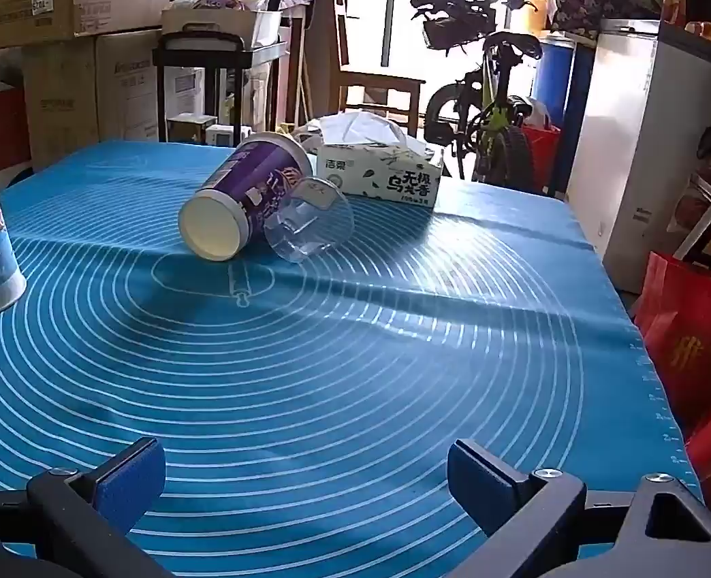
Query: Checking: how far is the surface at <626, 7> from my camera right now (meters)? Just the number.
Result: 1.435
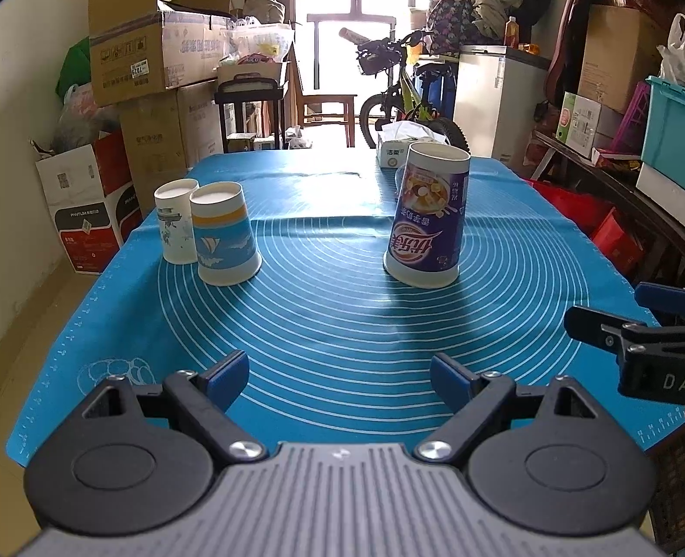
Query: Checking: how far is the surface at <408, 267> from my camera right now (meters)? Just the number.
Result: 0.285
